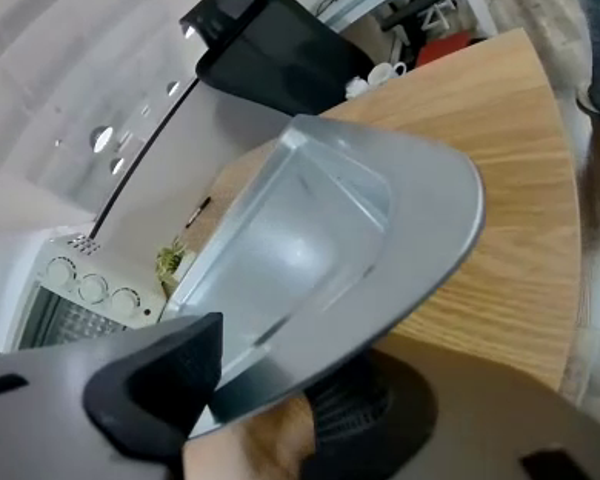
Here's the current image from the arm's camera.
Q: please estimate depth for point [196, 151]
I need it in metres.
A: About 0.669 metres.
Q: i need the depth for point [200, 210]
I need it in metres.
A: It's about 0.617 metres away.
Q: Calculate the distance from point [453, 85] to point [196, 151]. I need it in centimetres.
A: It's about 71.5 centimetres.
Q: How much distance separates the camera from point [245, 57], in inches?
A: About 21.6 inches from the camera.
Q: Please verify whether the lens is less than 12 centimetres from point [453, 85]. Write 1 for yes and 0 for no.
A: 0
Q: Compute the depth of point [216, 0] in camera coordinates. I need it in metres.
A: Roughly 0.456 metres.
